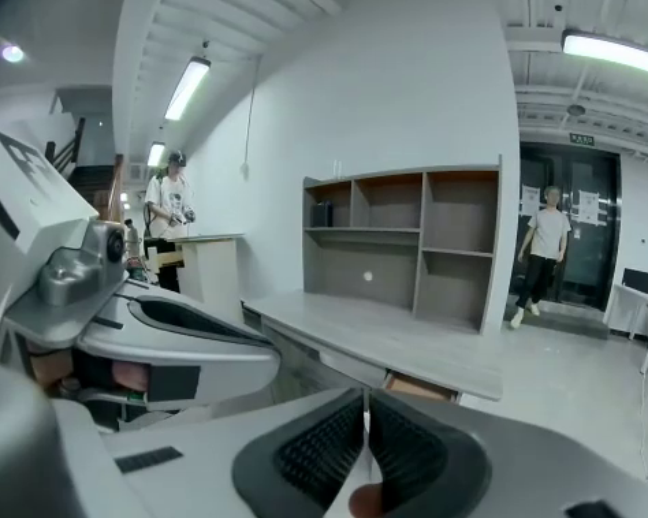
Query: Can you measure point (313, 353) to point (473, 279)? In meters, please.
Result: 0.922 meters
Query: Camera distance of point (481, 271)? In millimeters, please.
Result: 614 millimeters
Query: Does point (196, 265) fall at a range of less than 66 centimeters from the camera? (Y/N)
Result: N
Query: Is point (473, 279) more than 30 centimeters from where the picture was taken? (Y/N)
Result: Y
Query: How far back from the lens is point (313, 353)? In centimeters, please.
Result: 112.3 centimeters
